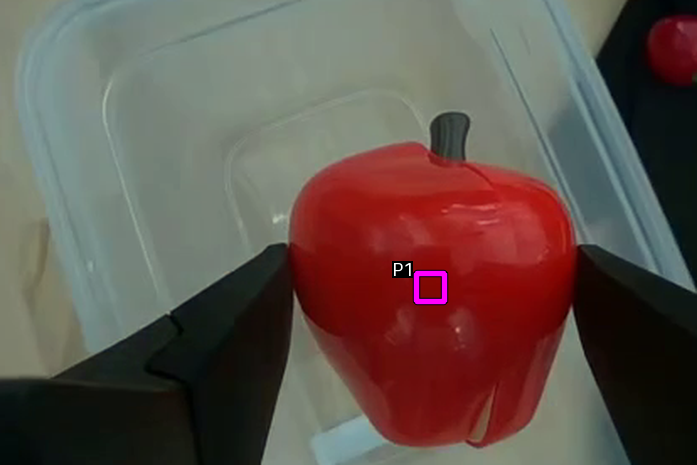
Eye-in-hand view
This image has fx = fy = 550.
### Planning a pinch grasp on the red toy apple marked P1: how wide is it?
5.2 centimetres

